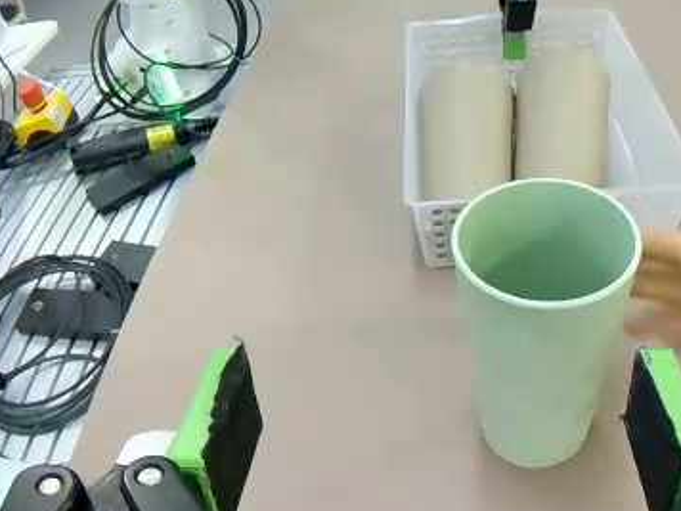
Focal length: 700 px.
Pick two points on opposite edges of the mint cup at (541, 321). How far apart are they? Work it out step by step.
True size ≈ 7.2 cm
Opposite edges: (471, 333), (626, 308)
Size in the image = sqrt((626 - 471)^2 + (333 - 308)^2) = 157 px
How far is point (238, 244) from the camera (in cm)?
56.0
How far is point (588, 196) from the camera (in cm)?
33.4
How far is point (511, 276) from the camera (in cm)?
36.6
